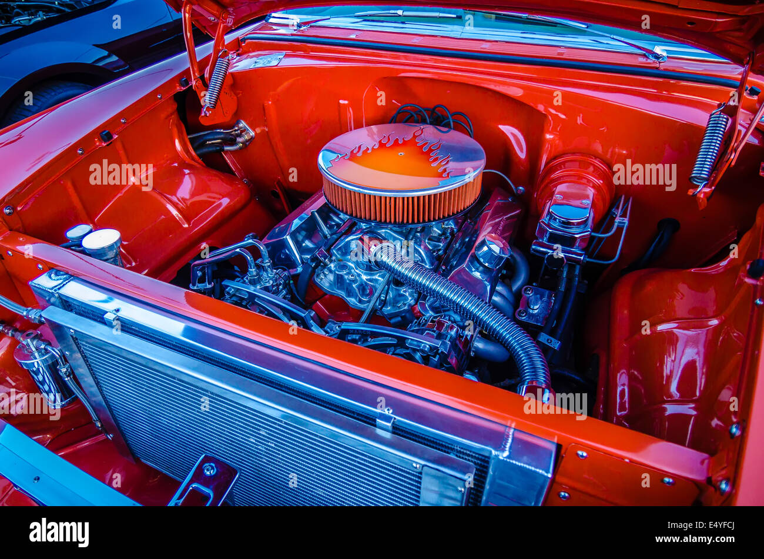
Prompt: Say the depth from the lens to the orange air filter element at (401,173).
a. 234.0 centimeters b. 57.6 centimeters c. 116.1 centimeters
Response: c. 116.1 centimeters

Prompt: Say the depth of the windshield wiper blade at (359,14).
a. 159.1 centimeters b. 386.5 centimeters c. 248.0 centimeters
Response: a. 159.1 centimeters

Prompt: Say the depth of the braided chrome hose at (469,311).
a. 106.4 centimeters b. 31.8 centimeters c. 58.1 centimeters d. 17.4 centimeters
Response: a. 106.4 centimeters

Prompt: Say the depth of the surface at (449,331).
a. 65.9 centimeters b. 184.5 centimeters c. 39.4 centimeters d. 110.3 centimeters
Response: d. 110.3 centimeters

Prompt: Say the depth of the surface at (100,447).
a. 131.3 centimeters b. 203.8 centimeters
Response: a. 131.3 centimeters

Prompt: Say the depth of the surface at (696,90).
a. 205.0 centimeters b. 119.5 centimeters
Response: b. 119.5 centimeters

